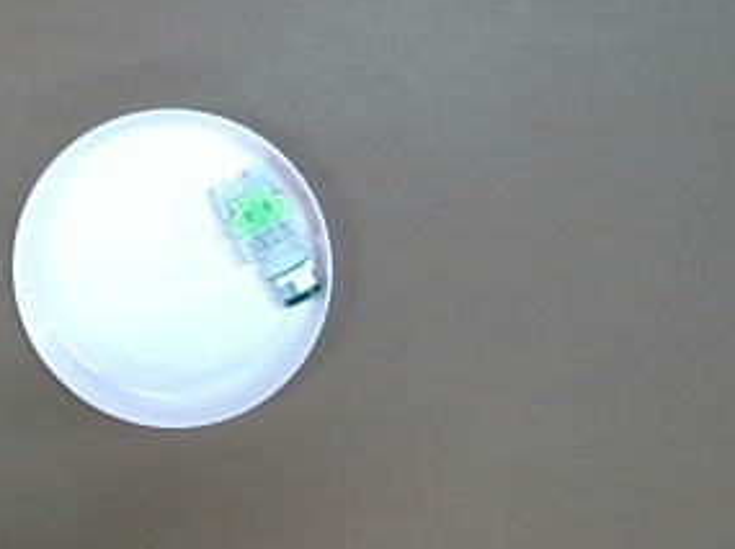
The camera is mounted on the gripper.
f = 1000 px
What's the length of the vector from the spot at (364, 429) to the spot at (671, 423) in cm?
18.7 cm

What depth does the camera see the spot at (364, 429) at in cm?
60.5 cm

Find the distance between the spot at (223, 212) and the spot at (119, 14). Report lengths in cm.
12.7 cm

